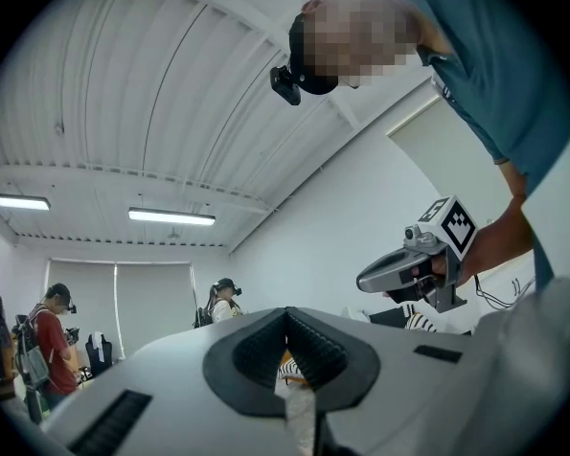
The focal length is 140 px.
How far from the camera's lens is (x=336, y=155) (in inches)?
71.10

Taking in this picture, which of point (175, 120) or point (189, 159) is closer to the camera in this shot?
point (175, 120)

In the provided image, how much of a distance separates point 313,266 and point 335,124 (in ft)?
6.367

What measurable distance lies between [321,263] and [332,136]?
5.628 feet

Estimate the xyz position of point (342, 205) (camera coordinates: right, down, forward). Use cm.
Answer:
(72.4, -28.8, 174.7)

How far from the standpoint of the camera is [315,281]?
77.03 inches

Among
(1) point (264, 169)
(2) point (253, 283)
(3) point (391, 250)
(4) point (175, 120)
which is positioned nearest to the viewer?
(4) point (175, 120)

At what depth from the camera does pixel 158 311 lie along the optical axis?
2006 millimetres

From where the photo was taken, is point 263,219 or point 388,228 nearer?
point 388,228

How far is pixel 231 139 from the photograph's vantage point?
1428 mm

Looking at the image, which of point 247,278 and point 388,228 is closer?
point 388,228

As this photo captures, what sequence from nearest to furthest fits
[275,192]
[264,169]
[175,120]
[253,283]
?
[175,120] → [264,169] → [275,192] → [253,283]

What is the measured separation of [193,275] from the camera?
9.095 ft

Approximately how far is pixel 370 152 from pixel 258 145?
1354 mm

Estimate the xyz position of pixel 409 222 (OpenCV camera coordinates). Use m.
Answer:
(1.269, -0.067, 1.212)

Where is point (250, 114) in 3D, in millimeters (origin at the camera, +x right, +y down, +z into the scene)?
(-341, -1148, 1230)

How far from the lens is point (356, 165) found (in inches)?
63.66

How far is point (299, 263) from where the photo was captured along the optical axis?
85.51 inches

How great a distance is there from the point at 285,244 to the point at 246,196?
1038 millimetres

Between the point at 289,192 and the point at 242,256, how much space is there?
6.525 feet

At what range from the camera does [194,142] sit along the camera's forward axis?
1.285 metres

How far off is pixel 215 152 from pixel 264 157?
25.23 inches

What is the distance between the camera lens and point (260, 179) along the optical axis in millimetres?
2205
